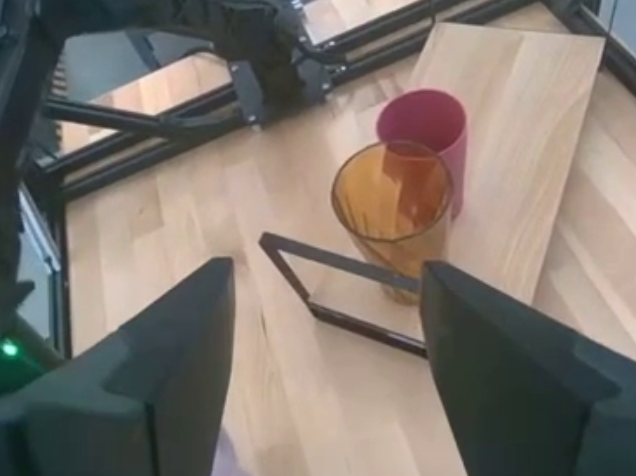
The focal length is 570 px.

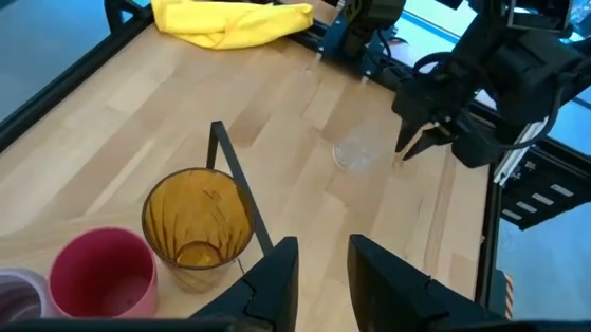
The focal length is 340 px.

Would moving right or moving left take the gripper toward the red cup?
Left.
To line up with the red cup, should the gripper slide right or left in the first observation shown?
Right.
